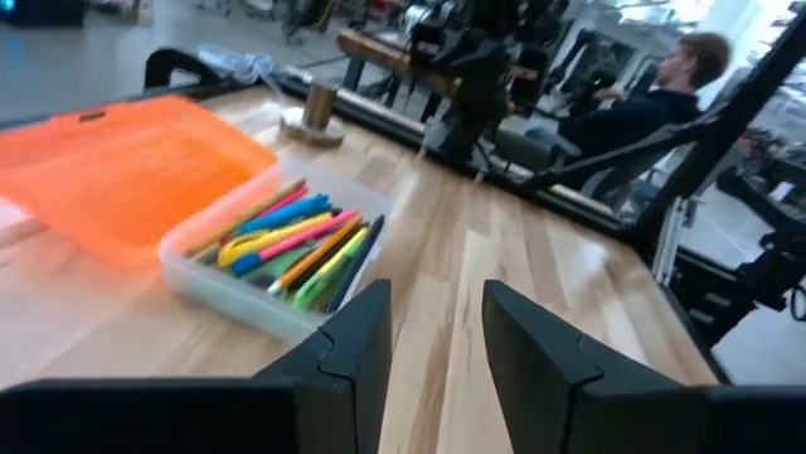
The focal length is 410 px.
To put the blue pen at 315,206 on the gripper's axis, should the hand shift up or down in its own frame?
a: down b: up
a
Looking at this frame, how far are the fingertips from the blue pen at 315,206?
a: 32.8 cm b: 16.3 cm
a
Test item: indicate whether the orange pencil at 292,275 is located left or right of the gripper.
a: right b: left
b
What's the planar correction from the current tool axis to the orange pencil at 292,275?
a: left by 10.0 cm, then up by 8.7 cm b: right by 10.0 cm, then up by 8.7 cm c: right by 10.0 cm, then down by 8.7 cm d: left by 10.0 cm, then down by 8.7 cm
d
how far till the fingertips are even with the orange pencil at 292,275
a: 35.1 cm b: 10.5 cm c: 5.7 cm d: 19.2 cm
d
